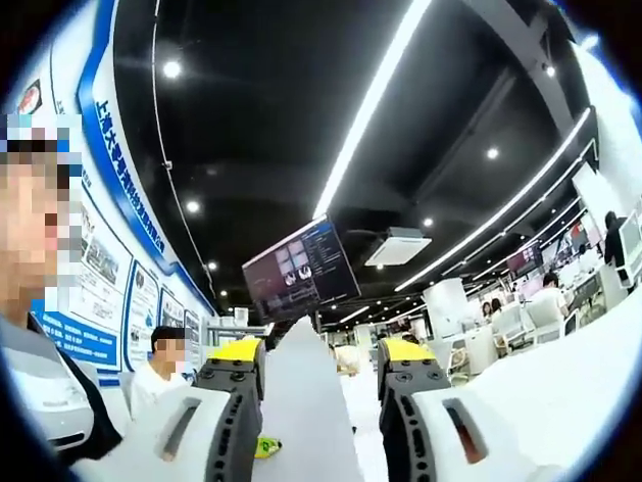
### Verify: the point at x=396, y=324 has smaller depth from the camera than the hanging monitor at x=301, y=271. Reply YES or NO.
NO.

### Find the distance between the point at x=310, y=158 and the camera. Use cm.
229.2 centimeters.

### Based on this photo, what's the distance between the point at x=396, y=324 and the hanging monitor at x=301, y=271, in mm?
4350 millimeters.

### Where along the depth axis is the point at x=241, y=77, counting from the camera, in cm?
138.4 centimeters.

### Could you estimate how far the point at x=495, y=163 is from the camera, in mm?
2326 millimeters.

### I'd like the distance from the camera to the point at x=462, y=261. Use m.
4.843 meters.

